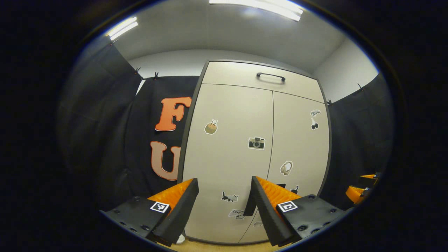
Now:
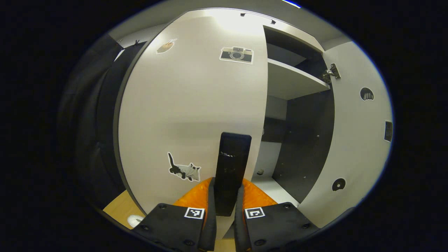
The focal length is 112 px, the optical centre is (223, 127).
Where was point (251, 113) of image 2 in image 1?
[264, 172]
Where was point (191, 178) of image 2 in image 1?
[233, 201]
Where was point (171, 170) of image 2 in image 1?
[222, 198]
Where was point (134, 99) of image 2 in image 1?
[198, 162]
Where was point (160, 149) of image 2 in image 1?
[217, 189]
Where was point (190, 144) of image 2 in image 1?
[234, 186]
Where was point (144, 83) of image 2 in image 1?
[204, 153]
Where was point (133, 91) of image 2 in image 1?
[196, 156]
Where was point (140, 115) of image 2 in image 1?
[204, 172]
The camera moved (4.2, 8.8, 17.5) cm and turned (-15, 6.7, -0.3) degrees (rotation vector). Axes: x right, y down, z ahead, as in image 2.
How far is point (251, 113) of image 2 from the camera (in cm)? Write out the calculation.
Same point in image 1: (264, 172)
Lens distortion: too large to triangulate
Estimated depth ≈ 14.3 cm
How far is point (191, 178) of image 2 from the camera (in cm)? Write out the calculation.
Same point in image 1: (233, 201)
Lens distortion: too large to triangulate
Estimated depth ≈ 15.1 cm
